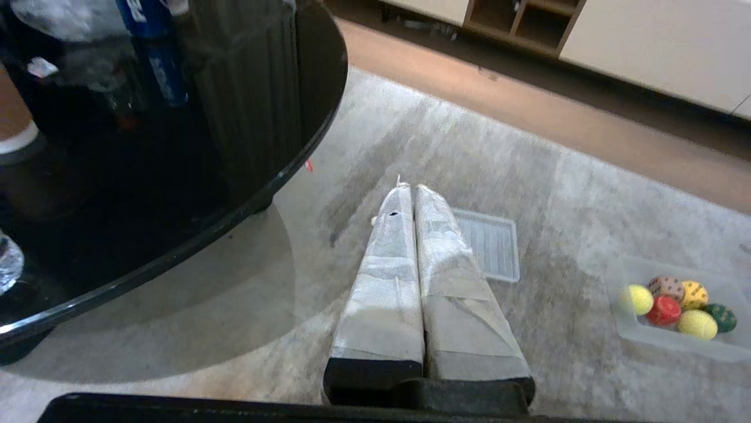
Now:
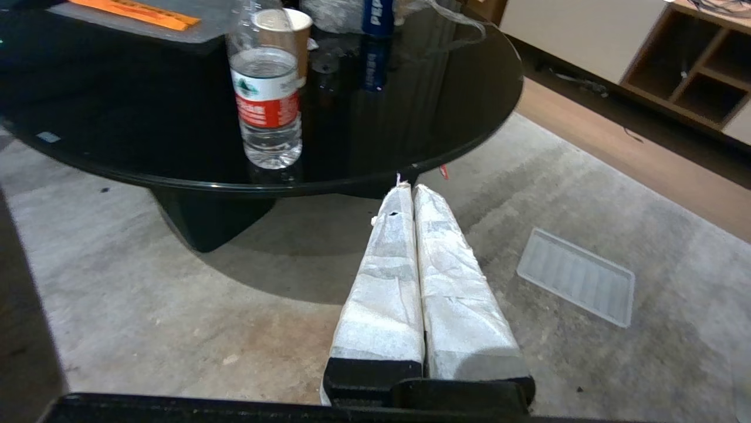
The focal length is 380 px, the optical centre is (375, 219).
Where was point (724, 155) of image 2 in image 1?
[566, 76]
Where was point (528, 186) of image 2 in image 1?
[398, 155]
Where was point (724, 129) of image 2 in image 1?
[560, 54]
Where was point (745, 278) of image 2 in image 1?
[602, 194]
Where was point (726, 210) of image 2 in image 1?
[576, 131]
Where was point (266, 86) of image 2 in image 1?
out of view
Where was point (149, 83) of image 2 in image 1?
out of view
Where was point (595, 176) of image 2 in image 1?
[461, 126]
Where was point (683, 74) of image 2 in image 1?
[516, 5]
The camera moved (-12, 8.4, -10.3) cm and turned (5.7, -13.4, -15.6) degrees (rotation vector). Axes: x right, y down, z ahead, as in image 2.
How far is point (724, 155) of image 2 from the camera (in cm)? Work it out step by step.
Same point in image 1: (566, 76)
Lens distortion: small
Corrected for the turn = (566, 76) rotated by (-5.7, 13.4, 15.6) degrees = (720, 174)
Parallax in y = 174 - 155 = 19 px
Pixels from centre = 174 - 219 = -45 px
Depth = (focal length · move down - pixels from centre · move ahead) / parallax = (380 · 8.4 - (-45) · (-10.3)) / 19 = (3192 - 463.5) / 19 = 2728.5 / 19 = 143.6 cm
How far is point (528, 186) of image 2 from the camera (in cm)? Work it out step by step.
Same point in image 1: (398, 155)
Lens distortion: small
Corrected for the turn = (398, 155) rotated by (-5.7, 13.4, 15.6) degrees = (500, 212)
Parallax in x = 500 - 528 = -28 px
Pixels from centre = 500 - 375 = 125 px
Depth = (focal length · move right - pixels from centre · move ahead) / parallax = (380 · (-12) - 125 · (-10.3)) / (-28) = (-4560 - (-1287.5)) / (-28) = -3272.5 / (-28) = 116.9 cm
